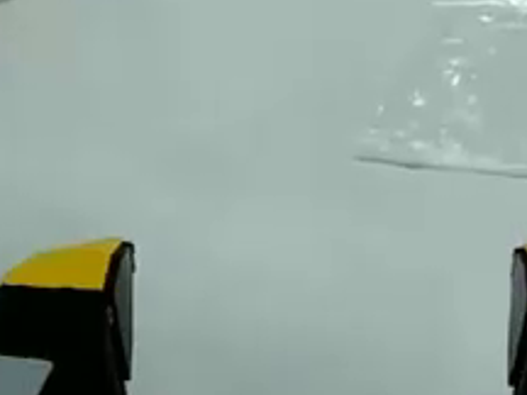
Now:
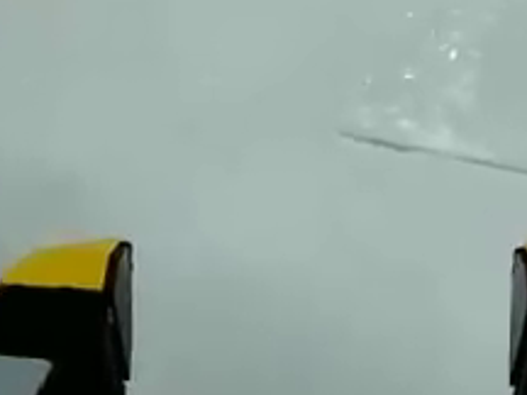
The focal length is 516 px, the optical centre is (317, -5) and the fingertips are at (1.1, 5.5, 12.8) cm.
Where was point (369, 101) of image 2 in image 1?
[377, 125]
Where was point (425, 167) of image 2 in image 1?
[432, 182]
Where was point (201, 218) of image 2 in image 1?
[217, 236]
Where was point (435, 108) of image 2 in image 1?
[441, 128]
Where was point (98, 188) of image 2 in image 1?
[114, 210]
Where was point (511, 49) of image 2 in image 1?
[510, 70]
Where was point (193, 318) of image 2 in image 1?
[203, 330]
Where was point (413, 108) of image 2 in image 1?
[421, 130]
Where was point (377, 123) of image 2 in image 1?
[388, 146]
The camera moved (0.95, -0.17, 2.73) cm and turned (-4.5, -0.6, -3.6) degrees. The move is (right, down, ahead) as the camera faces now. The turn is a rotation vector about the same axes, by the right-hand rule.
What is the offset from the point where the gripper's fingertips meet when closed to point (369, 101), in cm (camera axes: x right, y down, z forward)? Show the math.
Match in image 1: (377, 125)
Lens distortion: too large to triangulate
Depth ≈ 33.9 cm
Right of the camera ≈ 3.5 cm
Down from the camera ≈ 7.1 cm
From the fingertips = (right, down, depth) - fingertips = (3.5, 7.1, 33.9) - (1.1, 5.5, 12.8) = (2.4, 1.6, 21.1) cm
Between the fingers? no
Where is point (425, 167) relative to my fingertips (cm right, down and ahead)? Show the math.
Match in image 1: (432, 182)
Lens distortion: too large to triangulate
Depth ≈ 28.1 cm
Right of the camera ≈ 6.2 cm
Down from the camera ≈ 9.9 cm
From the fingertips = (right, down, depth) - fingertips = (6.2, 9.9, 28.1) - (1.1, 5.5, 12.8) = (5.1, 4.4, 15.3) cm
Between the fingers? no
